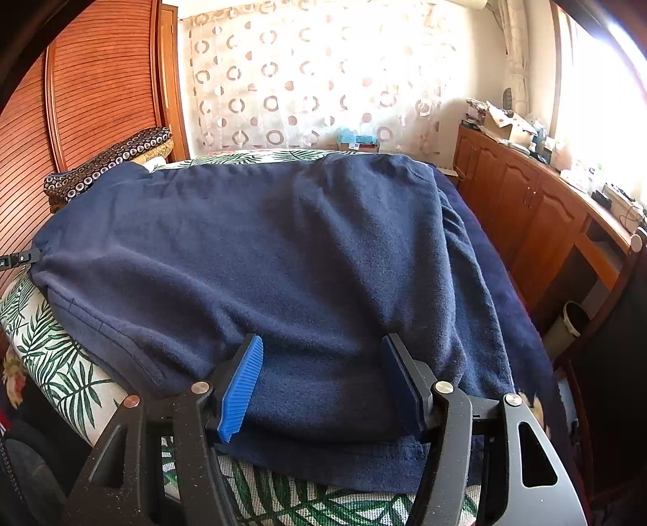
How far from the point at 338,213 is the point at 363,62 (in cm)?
201.0

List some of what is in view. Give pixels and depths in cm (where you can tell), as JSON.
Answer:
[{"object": "wooden cabinet", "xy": [526, 211], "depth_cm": 95.9}, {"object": "bin", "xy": [566, 328]}]

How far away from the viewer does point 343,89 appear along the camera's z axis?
5.141 ft

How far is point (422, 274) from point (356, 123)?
204.7cm

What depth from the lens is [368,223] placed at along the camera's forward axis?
0.174 metres

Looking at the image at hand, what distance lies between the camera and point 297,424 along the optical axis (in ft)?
0.306

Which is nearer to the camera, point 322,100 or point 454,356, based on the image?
point 454,356

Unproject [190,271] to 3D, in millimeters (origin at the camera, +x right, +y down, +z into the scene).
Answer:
(-97, -4, 167)

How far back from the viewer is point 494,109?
3.687ft

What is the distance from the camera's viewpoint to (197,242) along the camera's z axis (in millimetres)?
190

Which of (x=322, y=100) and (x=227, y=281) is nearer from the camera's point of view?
(x=227, y=281)

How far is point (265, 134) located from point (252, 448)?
2253 mm

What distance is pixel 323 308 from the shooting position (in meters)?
0.141

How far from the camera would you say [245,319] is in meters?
0.133

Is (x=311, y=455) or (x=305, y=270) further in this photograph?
(x=305, y=270)

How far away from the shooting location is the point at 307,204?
0.200m

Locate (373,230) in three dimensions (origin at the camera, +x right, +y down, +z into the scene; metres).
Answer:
(0.036, -0.032, 0.169)

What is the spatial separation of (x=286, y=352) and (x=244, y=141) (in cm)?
228.2
